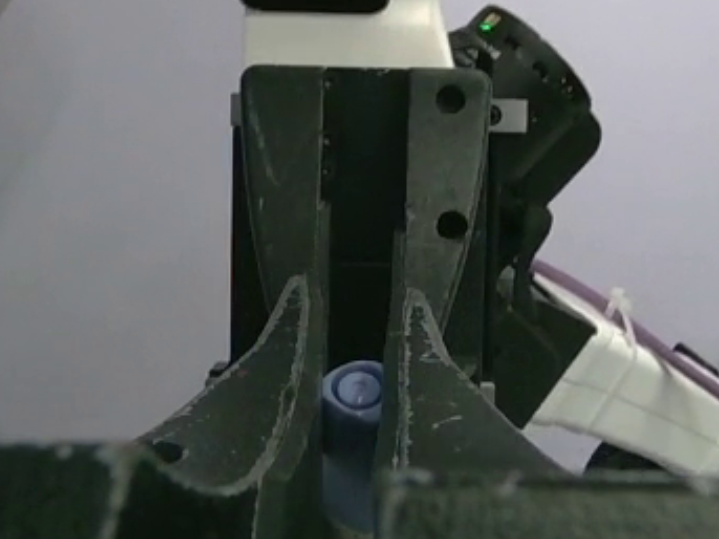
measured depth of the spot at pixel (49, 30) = 722 mm
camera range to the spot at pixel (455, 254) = 187 mm
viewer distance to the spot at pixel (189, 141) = 734 mm
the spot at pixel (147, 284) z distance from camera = 758 mm
